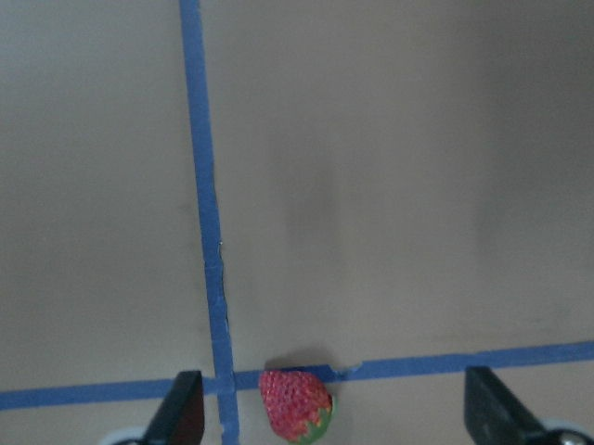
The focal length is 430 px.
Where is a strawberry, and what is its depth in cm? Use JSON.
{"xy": [298, 402], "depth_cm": 19.7}
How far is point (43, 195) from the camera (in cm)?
21.7
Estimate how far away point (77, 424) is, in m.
0.22
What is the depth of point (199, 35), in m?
0.21
